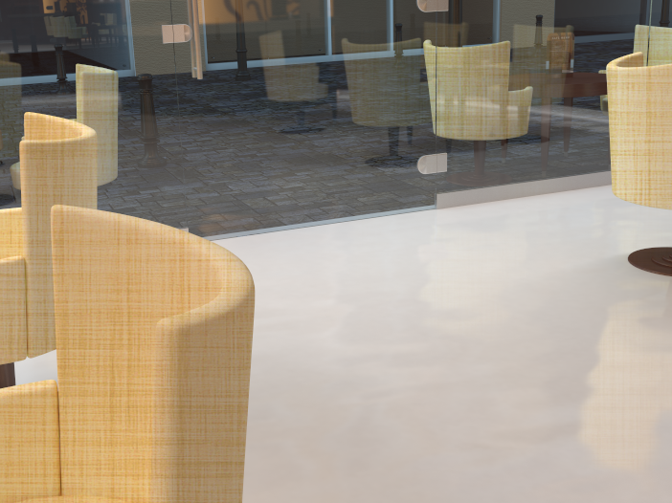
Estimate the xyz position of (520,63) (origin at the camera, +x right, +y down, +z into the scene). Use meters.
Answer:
(1.18, -1.21, 5.50)

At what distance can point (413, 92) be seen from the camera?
5.24 meters

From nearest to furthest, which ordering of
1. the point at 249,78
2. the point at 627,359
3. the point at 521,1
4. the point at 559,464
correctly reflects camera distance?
the point at 559,464 < the point at 627,359 < the point at 249,78 < the point at 521,1

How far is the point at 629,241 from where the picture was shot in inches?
187

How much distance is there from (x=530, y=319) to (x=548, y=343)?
0.26 m

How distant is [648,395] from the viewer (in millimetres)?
3004

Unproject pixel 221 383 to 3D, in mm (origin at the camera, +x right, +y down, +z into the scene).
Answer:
(-146, 169, 1078)

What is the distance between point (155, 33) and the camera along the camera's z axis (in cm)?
451

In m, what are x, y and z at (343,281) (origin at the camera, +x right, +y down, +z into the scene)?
(0.03, 0.15, 4.21)

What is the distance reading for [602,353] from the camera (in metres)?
3.34

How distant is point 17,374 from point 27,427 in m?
1.77

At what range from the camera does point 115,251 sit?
1.54 metres

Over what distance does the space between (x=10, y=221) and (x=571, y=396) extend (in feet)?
6.81

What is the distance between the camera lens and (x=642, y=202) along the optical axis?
13.4ft

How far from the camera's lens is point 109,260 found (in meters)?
1.54

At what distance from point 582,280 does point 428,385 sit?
4.55 ft

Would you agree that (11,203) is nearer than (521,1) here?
Yes

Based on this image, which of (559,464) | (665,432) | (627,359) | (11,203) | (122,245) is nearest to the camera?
(122,245)

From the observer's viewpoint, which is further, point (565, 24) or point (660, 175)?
point (565, 24)

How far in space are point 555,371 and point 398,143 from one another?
7.90ft

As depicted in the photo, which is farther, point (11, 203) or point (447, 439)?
point (11, 203)

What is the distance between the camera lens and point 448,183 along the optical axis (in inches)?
217

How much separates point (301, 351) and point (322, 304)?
530 mm
